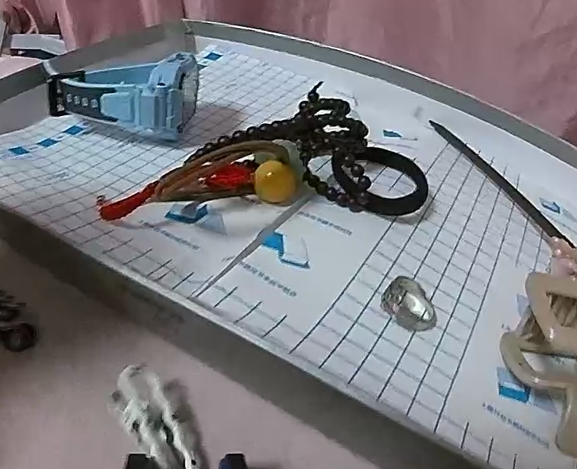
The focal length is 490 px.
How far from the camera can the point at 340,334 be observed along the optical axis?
6.22 inches

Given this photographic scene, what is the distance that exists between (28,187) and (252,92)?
15.8 centimetres

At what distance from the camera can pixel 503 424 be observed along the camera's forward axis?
14.0 centimetres

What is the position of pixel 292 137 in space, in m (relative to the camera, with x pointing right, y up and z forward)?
(0.003, 0.043, 0.214)

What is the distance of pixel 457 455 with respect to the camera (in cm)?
10.0

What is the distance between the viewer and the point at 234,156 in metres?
0.202

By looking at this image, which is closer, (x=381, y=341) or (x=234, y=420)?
(x=234, y=420)

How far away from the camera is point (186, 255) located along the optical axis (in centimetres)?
17.9

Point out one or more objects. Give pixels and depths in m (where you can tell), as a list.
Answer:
- white hair clip (163, 436): 0.120 m
- black hair tie (383, 182)
- thin dark hair stick (494, 174): 0.259 m
- small silver ring (411, 301)

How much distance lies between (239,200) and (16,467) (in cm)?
14.0

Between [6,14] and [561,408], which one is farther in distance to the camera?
[6,14]

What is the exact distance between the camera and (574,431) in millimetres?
137

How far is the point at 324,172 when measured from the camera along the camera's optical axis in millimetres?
239

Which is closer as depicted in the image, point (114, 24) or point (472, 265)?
point (472, 265)

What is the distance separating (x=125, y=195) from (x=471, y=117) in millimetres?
218

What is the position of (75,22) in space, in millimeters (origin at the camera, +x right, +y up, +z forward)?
(-314, 359, 686)

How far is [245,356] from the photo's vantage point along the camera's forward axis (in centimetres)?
12.4

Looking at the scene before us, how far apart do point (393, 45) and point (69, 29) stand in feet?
1.663
